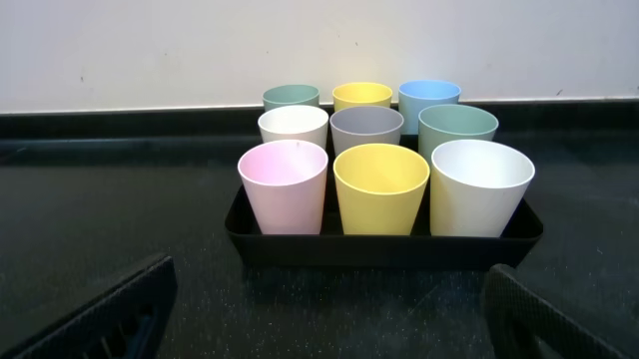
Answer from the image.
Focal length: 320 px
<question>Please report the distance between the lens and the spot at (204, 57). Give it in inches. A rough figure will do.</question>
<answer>~19in</answer>
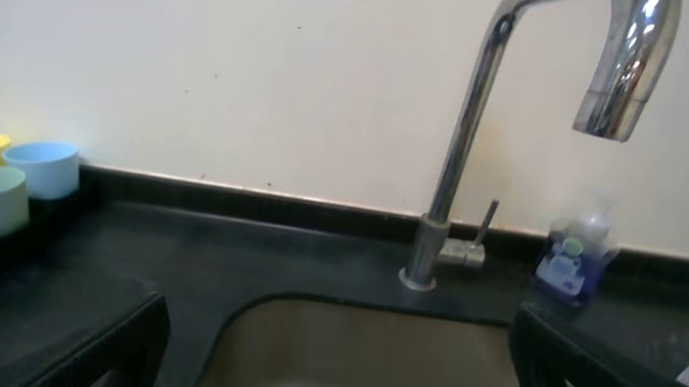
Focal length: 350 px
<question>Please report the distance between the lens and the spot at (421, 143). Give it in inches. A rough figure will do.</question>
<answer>~20in</answer>
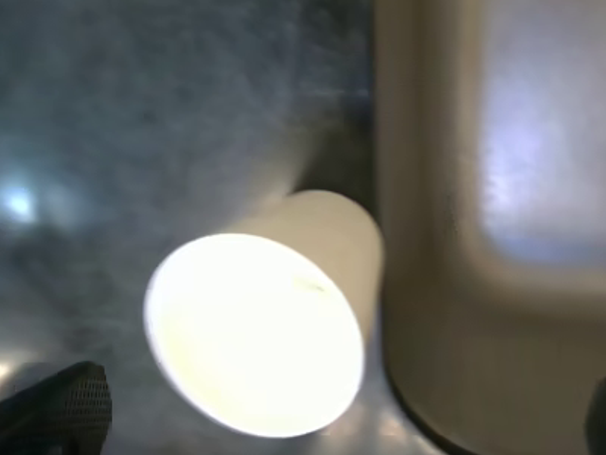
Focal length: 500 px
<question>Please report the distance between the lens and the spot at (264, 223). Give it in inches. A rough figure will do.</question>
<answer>~7in</answer>
